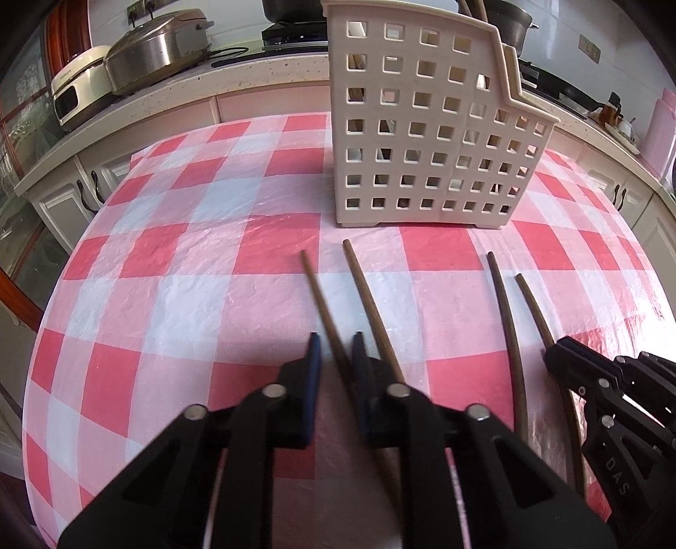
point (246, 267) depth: 16.3 cm
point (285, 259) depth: 16.6 cm
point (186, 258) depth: 16.9 cm
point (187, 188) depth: 22.6 cm
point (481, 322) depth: 13.7 cm
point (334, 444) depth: 10.2 cm
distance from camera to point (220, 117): 32.8 cm
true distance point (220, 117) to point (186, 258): 29.8 cm
